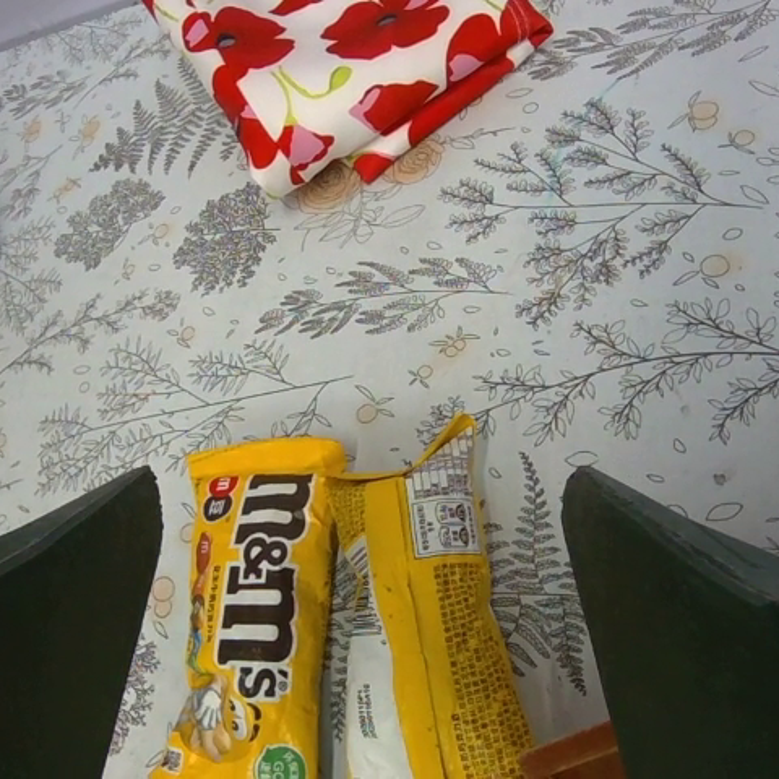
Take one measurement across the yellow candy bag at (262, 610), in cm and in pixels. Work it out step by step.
Physical size ≈ 4.7 cm
Opposite edges: (192, 604), (326, 616)
Size in pixels = √((326 − 192)² + (616 − 604)²) = 135 px
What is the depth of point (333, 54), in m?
0.305
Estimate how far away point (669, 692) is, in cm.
9.7
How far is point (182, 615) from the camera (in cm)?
27.2
